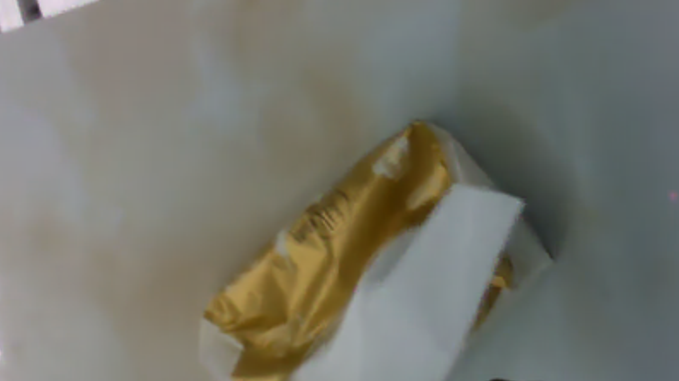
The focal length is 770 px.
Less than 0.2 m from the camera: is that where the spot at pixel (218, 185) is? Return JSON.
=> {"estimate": false}
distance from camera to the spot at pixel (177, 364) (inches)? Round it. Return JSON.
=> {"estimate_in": 15}
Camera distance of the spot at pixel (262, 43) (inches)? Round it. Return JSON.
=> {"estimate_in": 14}
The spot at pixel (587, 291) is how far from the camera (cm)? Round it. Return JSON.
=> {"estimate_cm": 35}
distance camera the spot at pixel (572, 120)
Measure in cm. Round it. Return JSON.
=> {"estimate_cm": 35}
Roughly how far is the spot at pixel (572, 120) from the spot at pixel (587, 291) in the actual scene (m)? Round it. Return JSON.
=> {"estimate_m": 0.08}
